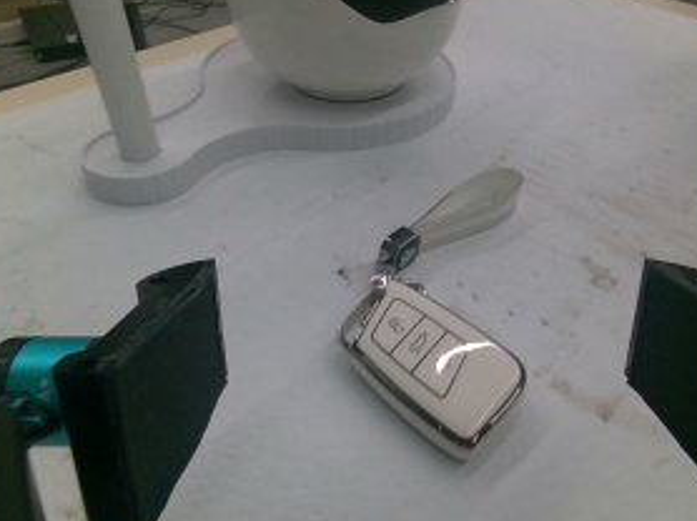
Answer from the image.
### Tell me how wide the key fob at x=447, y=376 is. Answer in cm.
~3.9 centimetres.

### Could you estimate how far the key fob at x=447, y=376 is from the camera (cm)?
~18.4 centimetres.

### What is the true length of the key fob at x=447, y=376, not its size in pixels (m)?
~0.065 metres.

